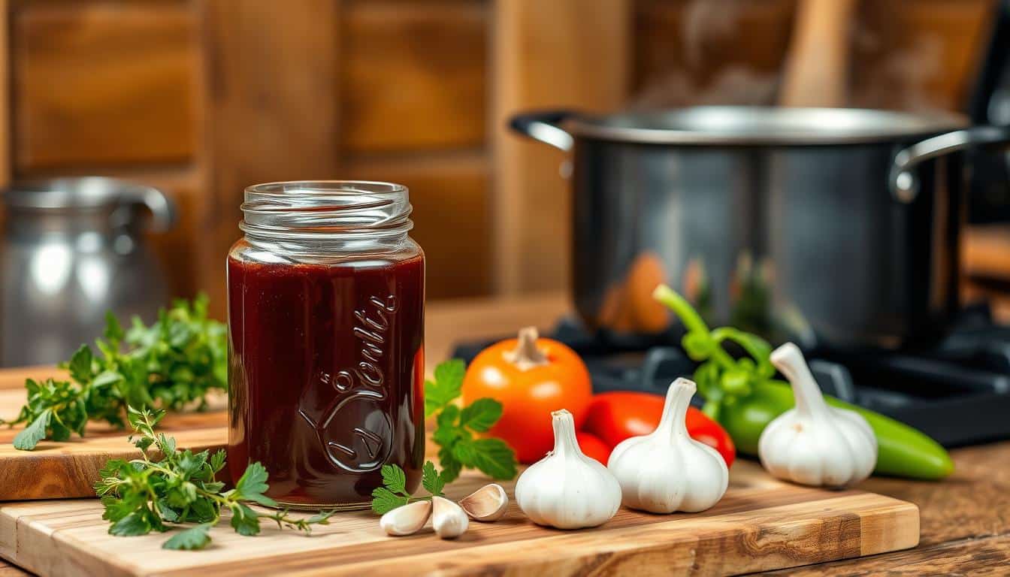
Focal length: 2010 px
Input: What would you say the width of the orange tomato at column 529, row 389 is, in inches?
Output: I'd put it at 2.0 in.
Input: How far does the red tomato at column 646, row 418 extend at its longest, in inches?
Output: I make the red tomato at column 646, row 418 about 2.5 in.
Input: Of the glass mason jar at column 328, row 342 and the fresh parsley sprig at column 184, row 492, name the bigger one.
Output: bigger is the glass mason jar
